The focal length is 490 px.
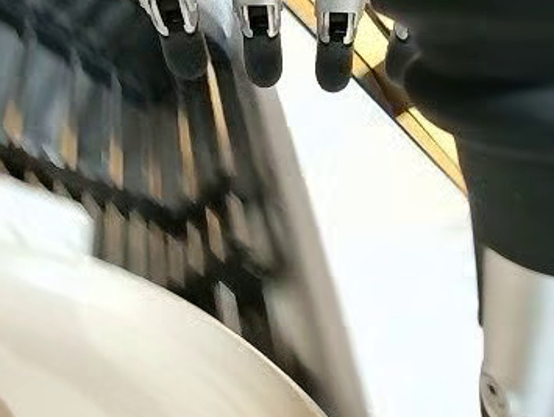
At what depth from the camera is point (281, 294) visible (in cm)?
28.3

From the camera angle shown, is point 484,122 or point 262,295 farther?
point 262,295

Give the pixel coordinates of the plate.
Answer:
(24,403)

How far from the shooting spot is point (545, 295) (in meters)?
0.063

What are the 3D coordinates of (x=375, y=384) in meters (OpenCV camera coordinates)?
(0.049, 0.088, 0.248)

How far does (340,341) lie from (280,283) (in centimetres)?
5.3

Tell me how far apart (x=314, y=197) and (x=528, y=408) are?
23.7cm

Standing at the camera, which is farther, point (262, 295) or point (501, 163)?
point (262, 295)

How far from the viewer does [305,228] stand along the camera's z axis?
29.2 cm

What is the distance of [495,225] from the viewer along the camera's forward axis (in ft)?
0.210

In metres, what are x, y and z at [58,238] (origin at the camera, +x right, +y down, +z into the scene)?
(-0.108, 0.014, 0.248)

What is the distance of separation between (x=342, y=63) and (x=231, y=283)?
0.147m

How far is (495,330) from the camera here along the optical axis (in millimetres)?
73

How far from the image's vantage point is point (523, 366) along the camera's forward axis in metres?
0.071

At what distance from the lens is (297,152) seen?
13.08 inches

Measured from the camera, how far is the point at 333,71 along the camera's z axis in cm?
17.7
